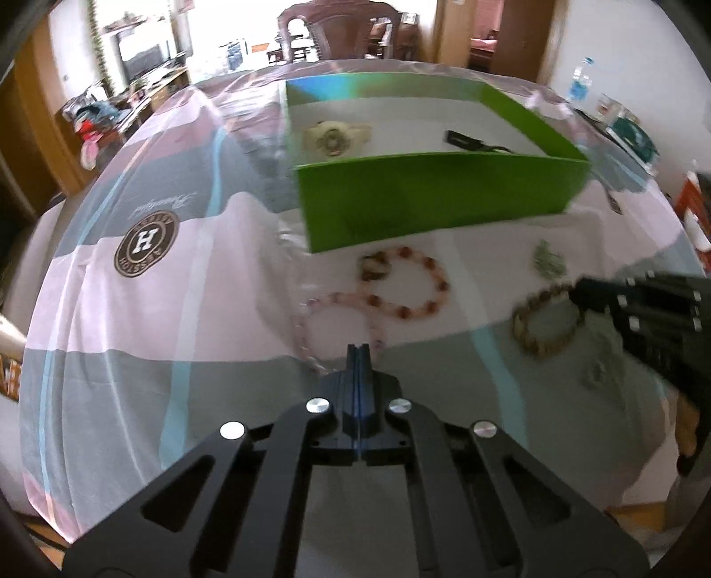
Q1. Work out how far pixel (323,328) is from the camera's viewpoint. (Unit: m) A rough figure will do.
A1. 0.17 meters

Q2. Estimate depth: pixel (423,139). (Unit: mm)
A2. 293 millimeters

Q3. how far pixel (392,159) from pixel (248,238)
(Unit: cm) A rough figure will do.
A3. 11 centimeters

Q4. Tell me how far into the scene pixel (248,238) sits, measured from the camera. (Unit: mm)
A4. 181 millimeters

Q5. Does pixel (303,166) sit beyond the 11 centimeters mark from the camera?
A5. yes

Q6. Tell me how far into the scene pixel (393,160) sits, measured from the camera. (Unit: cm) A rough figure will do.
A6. 14 centimeters

